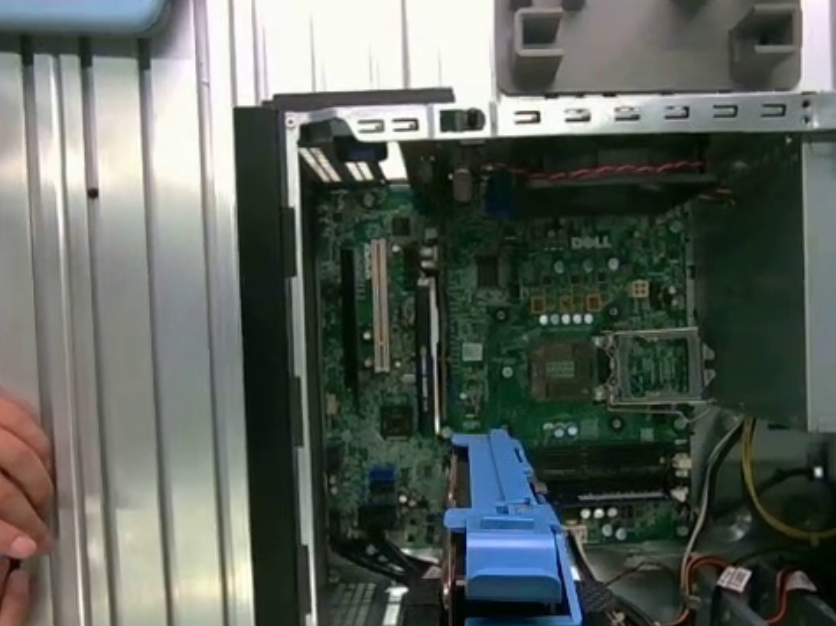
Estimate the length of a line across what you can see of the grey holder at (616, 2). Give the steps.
True size ≈ 19.0 cm
Edge pixels: (498, 4), (798, 4)
Apparent size = 798 - 498 = 300 px
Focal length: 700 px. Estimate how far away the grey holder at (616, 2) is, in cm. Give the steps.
Distance from the camera = focal length × true size / apparent size = 700 × 19.0 / 300 = 44.3 cm
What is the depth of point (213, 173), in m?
0.479
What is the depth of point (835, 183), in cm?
32.3
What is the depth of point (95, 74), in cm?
47.6
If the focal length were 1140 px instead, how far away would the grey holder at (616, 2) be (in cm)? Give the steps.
Distance from the camera = focal length × true size / apparent size = 1140 × 19.0 / 300 = 72.2 cm
